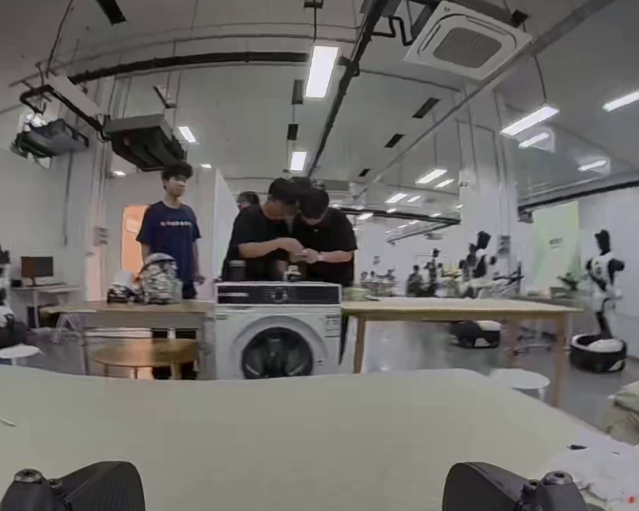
1. Does point (x=425, y=488) fall at a range of less than 0.2 m from the camera? Return a boolean.
false
2. distance from camera to point (x=239, y=271)? Roughly is fine.
1.9 m
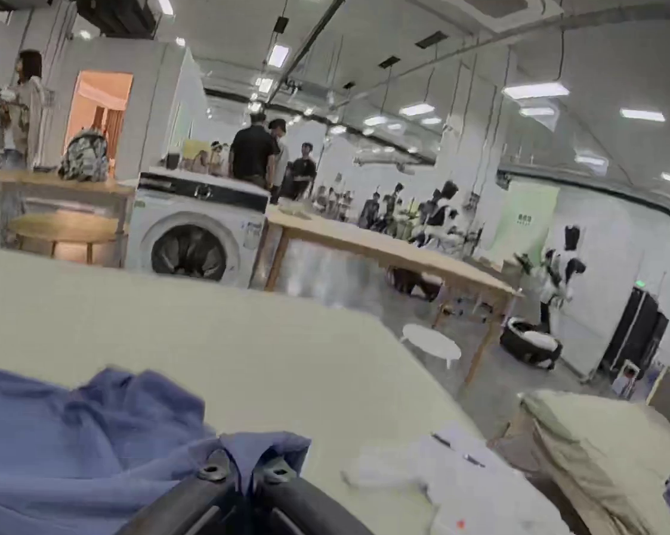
3. Does point (x=117, y=103) fall at a range of less than 9 m from the camera? Return a boolean.
true
4. distance from camera to point (x=83, y=453)? Roughly is fine.
0.3 m
